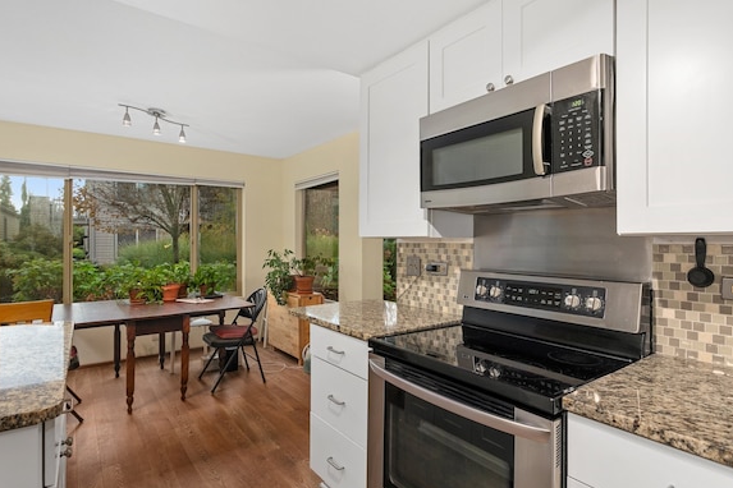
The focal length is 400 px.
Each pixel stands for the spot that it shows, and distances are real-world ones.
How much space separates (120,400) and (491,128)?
3353 mm

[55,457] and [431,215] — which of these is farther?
[431,215]

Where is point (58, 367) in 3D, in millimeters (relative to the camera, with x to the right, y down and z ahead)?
(-905, 362, 1174)

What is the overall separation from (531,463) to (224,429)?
7.36 feet

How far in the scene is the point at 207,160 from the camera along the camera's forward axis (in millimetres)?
4594

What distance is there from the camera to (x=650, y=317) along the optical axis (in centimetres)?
134

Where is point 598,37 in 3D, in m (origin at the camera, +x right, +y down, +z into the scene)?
(0.69, -0.61, 1.20)

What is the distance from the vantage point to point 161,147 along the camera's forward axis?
4274 millimetres

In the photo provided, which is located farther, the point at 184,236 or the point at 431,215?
the point at 184,236

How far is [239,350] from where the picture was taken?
164 inches

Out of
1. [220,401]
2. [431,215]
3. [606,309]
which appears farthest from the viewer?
[220,401]

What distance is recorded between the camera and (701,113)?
3.34 feet

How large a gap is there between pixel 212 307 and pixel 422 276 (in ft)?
6.22

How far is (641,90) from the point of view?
3.64 ft

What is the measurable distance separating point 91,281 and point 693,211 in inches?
187

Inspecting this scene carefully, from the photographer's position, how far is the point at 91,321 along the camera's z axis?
2.65 meters

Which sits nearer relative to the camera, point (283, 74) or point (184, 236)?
point (283, 74)

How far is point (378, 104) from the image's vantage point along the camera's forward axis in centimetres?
204

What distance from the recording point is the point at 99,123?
3.56 m

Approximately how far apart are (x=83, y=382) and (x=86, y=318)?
1.22 m

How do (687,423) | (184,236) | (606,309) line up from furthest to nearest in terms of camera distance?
1. (184,236)
2. (606,309)
3. (687,423)

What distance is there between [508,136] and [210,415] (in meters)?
2.72

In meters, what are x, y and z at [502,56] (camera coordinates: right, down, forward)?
(0.49, -0.68, 1.46)
